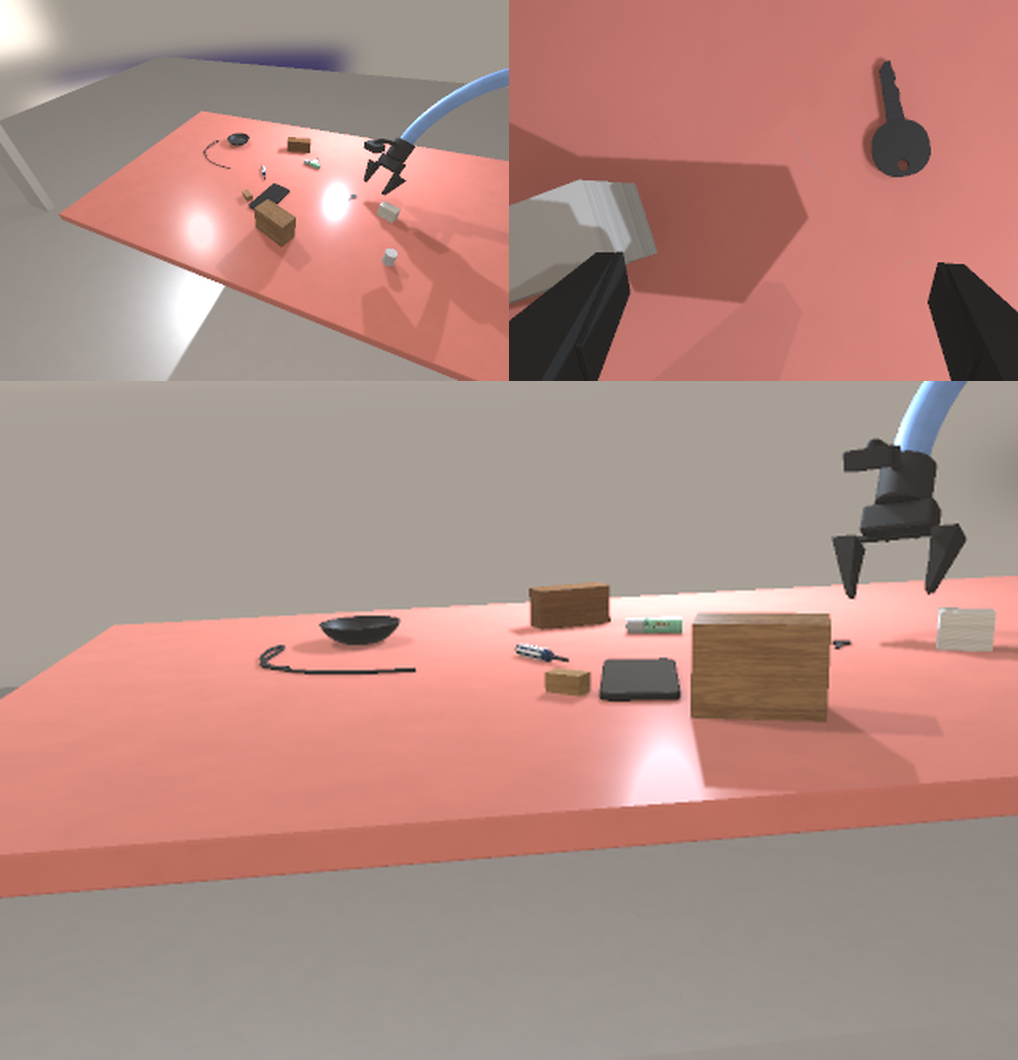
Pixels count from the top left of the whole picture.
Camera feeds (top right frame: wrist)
Which one is closer up, the spot at pixel (648, 289) or the block @ (538, 243)?
A: the spot at pixel (648, 289) B: the block @ (538, 243)
B
From this vantage point, how far off is the key @ (898, 134)?
A: 6 cm B: 33 cm C: 11 cm D: 19 cm
D
How far back from the lens is the spot at pixel (540, 253)?
A: 10 cm B: 6 cm C: 17 cm
C
Give me the range from the camera to the spot at pixel (574, 87).
A: 21 cm B: 32 cm C: 9 cm D: 14 cm
A
How far away does the spot at pixel (726, 148) sit from the point where this was shot?
A: 20 cm B: 13 cm C: 8 cm
A
